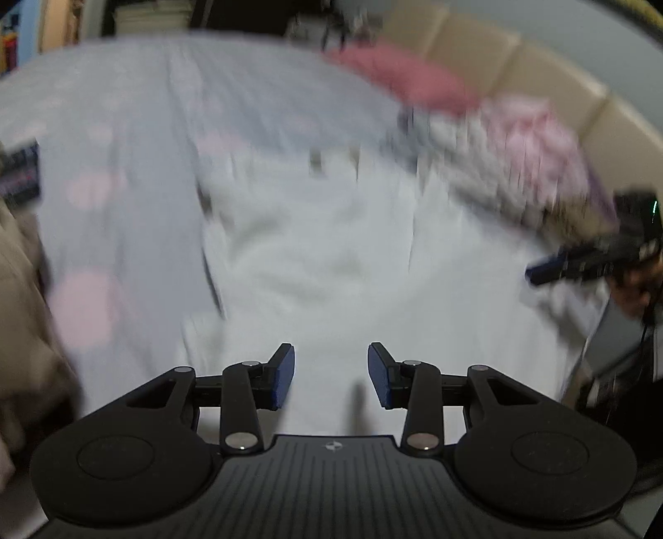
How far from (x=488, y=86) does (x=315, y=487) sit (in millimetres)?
1479

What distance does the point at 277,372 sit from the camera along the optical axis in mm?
106

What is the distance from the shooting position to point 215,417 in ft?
0.515

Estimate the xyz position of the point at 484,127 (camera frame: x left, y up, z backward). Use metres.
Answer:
(-0.357, 0.356, -0.602)

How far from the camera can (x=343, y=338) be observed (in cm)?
22.1

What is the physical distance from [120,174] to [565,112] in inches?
52.60

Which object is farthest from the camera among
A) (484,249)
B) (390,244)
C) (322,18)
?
(322,18)

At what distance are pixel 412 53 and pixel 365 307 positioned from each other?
1649mm

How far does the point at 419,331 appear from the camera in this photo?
0.840 ft

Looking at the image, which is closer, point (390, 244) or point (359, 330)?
point (359, 330)

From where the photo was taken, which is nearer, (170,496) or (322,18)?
(170,496)

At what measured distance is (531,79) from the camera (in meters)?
0.856

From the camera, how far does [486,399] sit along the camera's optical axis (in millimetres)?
74

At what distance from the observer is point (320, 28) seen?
1.433 metres

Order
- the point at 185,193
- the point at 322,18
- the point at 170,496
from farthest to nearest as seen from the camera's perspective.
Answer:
the point at 322,18
the point at 185,193
the point at 170,496

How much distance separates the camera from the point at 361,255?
30.1 centimetres

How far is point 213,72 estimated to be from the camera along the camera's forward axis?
58.0 centimetres

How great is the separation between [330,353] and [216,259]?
0.120 m

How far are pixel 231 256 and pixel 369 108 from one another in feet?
2.106

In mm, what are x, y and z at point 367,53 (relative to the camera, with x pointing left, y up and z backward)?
(-151, 992, -1094)

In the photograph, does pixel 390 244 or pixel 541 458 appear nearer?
pixel 541 458

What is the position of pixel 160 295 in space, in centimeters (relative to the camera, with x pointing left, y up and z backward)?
(12.8, -1.3, -20.4)

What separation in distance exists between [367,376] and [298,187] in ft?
0.758
